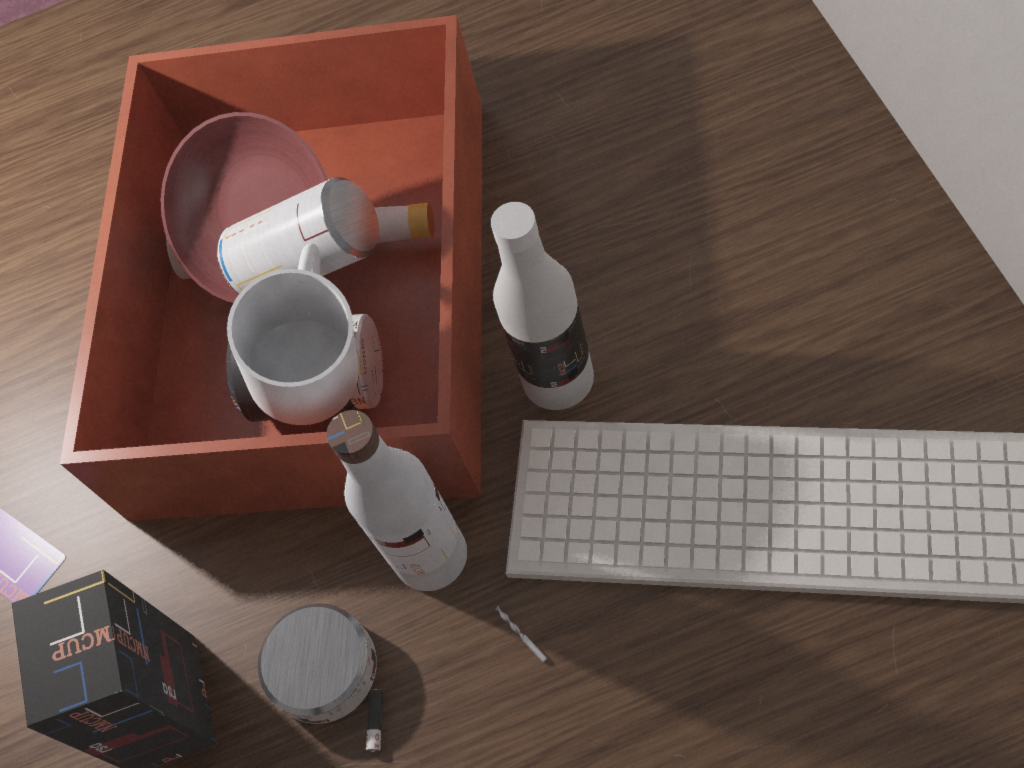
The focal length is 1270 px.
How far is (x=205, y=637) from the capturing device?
39.51 inches

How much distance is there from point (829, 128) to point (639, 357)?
280 millimetres

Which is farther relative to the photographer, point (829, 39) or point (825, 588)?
point (829, 39)

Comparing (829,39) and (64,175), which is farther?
(64,175)

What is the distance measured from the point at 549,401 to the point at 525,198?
0.708ft

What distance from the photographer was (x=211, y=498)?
1020 millimetres

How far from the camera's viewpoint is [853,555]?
931 mm

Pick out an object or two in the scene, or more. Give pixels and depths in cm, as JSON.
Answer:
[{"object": "keyboard", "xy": [772, 509], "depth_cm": 95.7}, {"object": "box", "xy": [110, 674], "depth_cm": 82.6}]

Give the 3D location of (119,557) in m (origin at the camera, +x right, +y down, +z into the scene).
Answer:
(-0.324, 0.143, 1.048)

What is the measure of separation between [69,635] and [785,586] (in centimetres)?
50.3

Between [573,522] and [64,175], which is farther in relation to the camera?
[64,175]

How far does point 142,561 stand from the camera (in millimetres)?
1043

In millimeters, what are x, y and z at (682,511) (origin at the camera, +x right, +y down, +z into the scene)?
(130, 97, 968)

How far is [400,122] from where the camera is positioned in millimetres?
1207

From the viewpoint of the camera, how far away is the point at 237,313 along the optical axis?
904 millimetres

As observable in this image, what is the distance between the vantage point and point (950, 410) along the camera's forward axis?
0.988m

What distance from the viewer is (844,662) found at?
91.4cm

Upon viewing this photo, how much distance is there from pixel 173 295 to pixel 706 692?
1.943 feet
